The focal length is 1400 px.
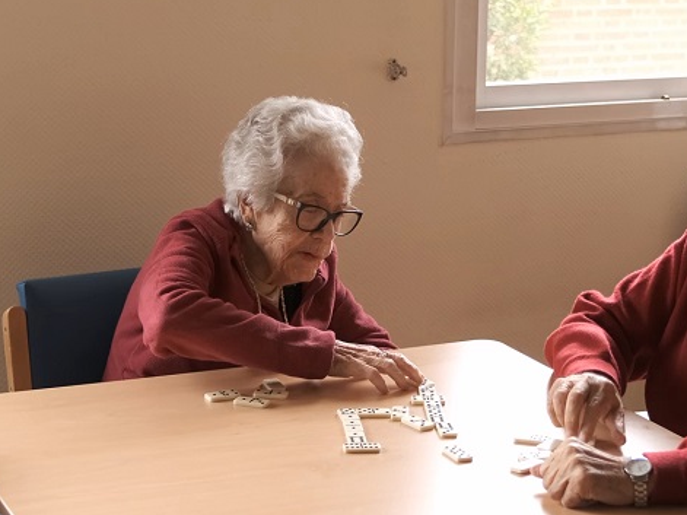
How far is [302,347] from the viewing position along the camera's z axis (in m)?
2.49

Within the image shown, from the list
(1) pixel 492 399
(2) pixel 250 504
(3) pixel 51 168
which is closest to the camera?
(2) pixel 250 504

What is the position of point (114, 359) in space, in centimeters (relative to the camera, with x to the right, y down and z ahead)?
(-45, 20, 279)

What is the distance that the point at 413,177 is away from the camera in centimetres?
362

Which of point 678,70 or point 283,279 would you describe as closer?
point 283,279

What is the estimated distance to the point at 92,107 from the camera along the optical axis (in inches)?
127

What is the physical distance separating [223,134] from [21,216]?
1.69 ft

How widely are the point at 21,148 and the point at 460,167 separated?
115cm

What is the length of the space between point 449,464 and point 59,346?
3.49 feet

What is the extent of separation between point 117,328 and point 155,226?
1.84 feet

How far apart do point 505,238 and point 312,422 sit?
1.59 m

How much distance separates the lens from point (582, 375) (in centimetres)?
225

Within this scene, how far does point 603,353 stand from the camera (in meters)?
2.38

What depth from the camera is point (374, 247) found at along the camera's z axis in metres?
3.60

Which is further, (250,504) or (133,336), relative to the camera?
(133,336)

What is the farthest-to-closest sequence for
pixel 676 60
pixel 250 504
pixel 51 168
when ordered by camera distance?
pixel 676 60
pixel 51 168
pixel 250 504

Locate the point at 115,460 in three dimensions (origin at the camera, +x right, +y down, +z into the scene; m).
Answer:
(-0.34, 0.30, 2.11)

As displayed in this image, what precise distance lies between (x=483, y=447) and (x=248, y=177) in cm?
81

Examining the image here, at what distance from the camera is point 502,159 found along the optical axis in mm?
3746

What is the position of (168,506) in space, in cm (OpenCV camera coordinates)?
(-24, 34, 192)

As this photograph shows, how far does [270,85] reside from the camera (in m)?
3.40

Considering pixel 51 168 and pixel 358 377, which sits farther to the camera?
pixel 51 168

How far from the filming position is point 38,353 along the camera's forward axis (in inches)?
112
